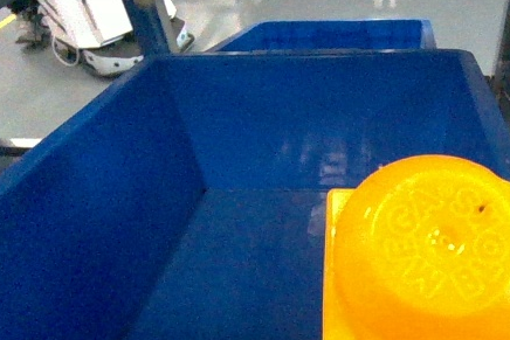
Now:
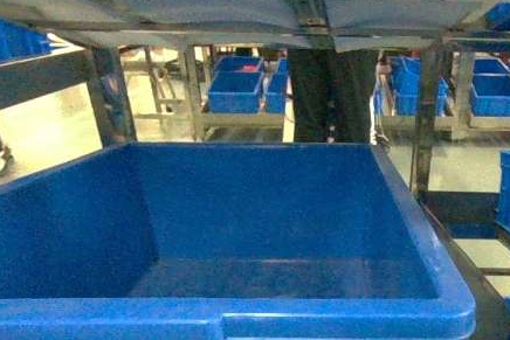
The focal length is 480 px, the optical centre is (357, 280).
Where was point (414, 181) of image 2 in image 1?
[500, 65]
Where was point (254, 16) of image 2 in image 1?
out of view
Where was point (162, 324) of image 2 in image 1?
out of view
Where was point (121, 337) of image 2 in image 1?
out of view
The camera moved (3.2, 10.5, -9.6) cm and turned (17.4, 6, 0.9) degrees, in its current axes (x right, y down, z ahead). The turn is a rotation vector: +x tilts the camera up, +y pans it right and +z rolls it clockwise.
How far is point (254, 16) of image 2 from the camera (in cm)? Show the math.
Match in image 1: out of view, so can't triangulate
Depth by eye ≈ 60.8 cm
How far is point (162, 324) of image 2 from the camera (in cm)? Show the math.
Match in image 1: out of view, so can't triangulate
Depth by eye ≈ 20.5 cm
